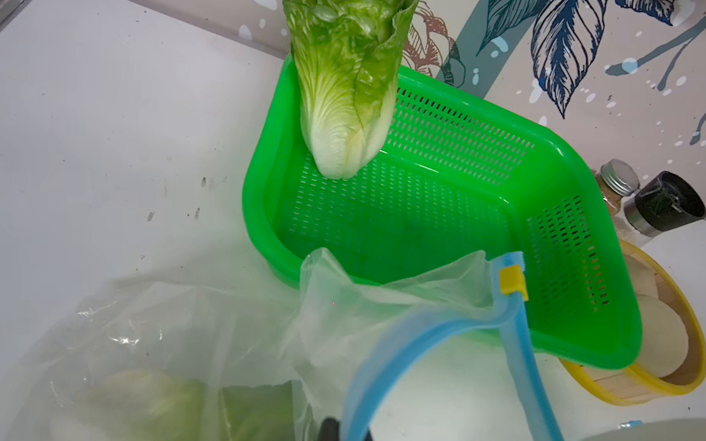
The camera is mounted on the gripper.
Going straight from the spot at pixel (178, 219) to the yellow-rimmed wooden dish at (696, 364) covers 54.8 cm.
Between the spot at pixel (178, 219) and the yellow-rimmed wooden dish at (696, 364), the nearer to the camera turns out to be the spot at pixel (178, 219).
The spot at pixel (563, 150) sits 47.0 cm from the camera.
The spot at pixel (91, 229) is at a depth of 31.7 cm.
When the spot at pixel (175, 202) and the spot at pixel (643, 41) are compared by camera distance, the farther is the spot at pixel (643, 41).
Looking through the camera, the spot at pixel (44, 284) is about 28.6 cm away.
Relative to the camera, the spot at pixel (1, 211) sits at a depth of 29.9 cm.
